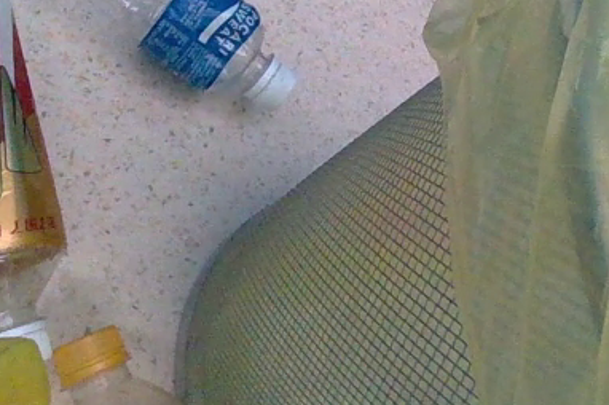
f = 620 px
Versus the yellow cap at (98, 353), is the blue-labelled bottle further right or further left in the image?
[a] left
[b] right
b
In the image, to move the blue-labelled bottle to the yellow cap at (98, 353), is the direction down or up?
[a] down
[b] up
a
